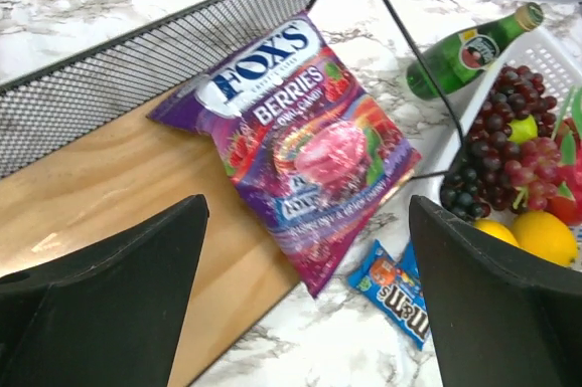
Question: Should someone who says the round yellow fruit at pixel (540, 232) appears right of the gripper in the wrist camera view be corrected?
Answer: no

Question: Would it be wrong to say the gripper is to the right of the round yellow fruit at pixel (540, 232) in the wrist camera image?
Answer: yes

